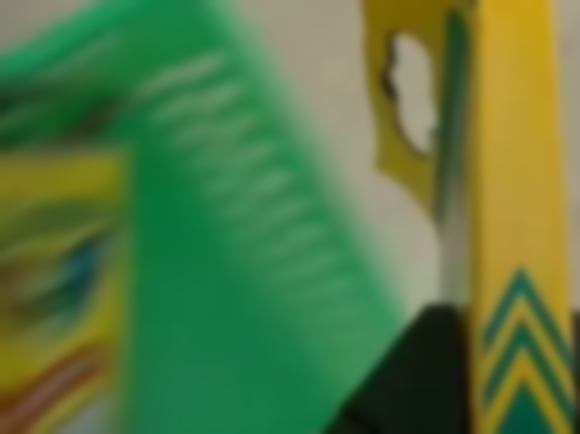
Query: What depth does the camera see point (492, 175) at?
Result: 3.3 inches
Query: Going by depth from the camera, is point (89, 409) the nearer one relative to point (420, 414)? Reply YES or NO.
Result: NO
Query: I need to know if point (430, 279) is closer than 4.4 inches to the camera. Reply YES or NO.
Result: NO
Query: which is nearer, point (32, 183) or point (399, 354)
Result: Point (399, 354)
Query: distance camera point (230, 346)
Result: 8.5 inches
